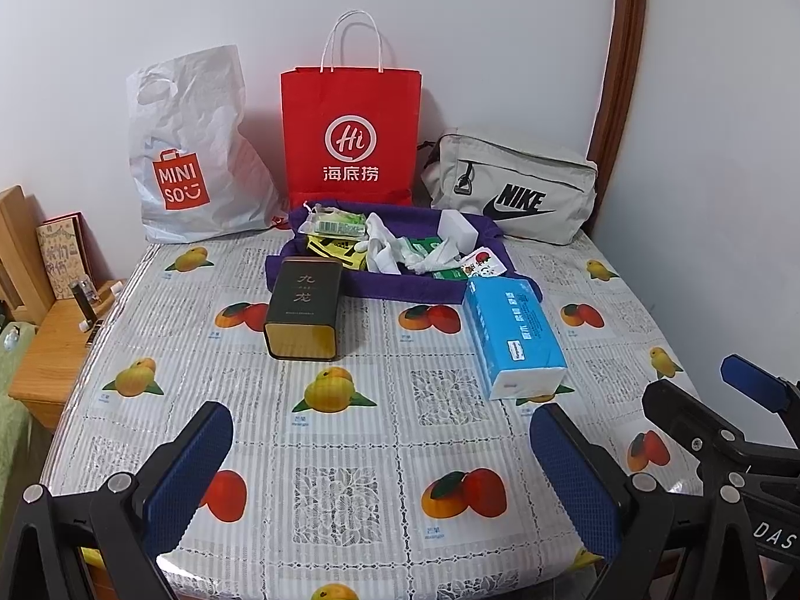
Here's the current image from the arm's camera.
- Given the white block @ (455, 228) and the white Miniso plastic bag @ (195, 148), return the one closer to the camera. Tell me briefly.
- The white Miniso plastic bag is closer.
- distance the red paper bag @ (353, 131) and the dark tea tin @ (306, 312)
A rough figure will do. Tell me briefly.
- About 34 cm apart.
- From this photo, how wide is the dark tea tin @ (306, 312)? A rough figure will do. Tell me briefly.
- 8 cm
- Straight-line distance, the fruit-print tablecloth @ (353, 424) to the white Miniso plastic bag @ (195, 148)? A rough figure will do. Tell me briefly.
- It comes to 44 cm.
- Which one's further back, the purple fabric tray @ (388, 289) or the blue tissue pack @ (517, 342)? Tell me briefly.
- The purple fabric tray lies farther out.
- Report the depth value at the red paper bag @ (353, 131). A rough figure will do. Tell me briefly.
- About 55 cm from the camera.
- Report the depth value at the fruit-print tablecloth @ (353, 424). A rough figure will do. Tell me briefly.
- Its depth is about 35 cm.
